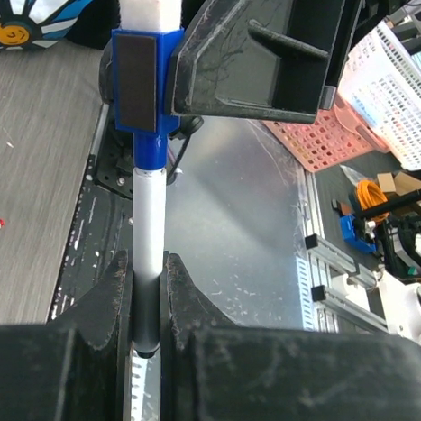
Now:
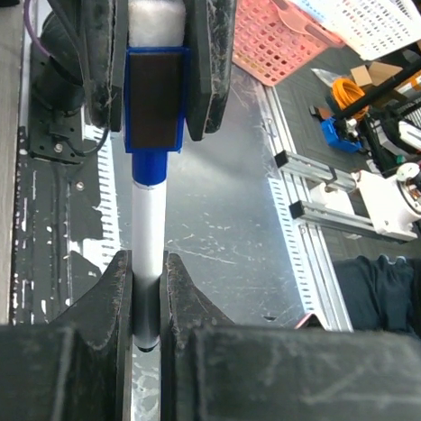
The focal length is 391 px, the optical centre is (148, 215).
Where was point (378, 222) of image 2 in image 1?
[393, 325]
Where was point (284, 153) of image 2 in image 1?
[315, 237]
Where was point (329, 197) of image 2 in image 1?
[349, 290]
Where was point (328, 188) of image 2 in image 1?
[349, 281]
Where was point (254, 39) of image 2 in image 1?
[307, 127]
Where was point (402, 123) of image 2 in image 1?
[419, 237]
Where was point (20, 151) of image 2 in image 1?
[86, 176]
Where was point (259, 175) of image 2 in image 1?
[288, 251]
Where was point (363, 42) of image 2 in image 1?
[406, 153]
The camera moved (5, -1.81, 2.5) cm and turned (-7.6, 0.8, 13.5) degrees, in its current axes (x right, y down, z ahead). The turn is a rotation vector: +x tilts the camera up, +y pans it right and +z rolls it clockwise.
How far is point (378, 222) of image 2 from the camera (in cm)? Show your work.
Same point in image 1: (393, 325)
Lens distortion: small
Without the rotation = (393, 325) rotated by (7.6, -0.8, -13.5) degrees = (394, 213)
Parallax in x = 394 - 378 = 16 px
Pixels from centre = 394 - 148 = 246 px
Depth = (focal length * move right - pixels from centre * move ahead) / parallax = (391 * 5 - 246 * 2.5) / 16 = (1955 - 615) / 16 = 1340 / 16 = 83.8 cm
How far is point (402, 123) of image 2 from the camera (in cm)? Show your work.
Same point in image 1: (419, 237)
Lens distortion: small
Without the rotation = (419, 237) rotated by (7.6, -0.8, -13.5) degrees = (406, 122)
Parallax in x = 406 - 402 = 4 px, too small to triangulate
Depth: about 343.4 cm
